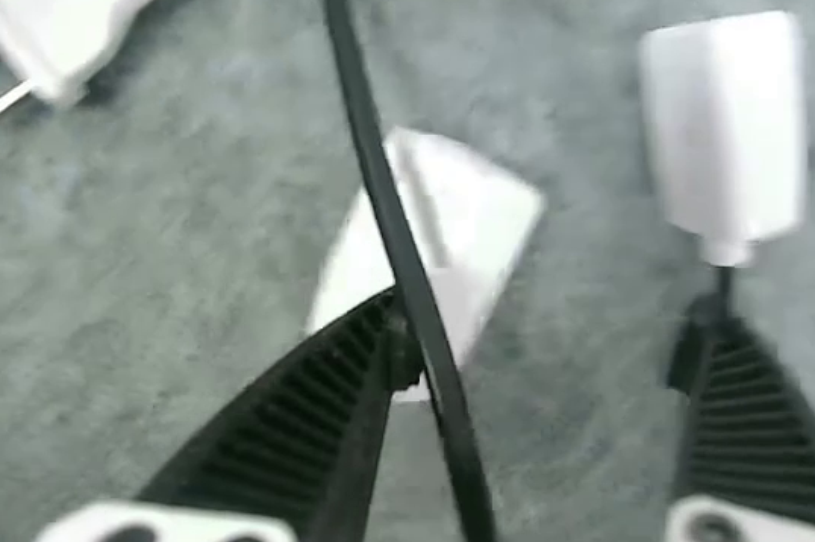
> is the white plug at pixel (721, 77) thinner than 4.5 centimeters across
Yep.
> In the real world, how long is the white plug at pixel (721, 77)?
56 millimeters end to end.
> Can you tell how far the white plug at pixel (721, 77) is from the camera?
Around 141 millimeters.
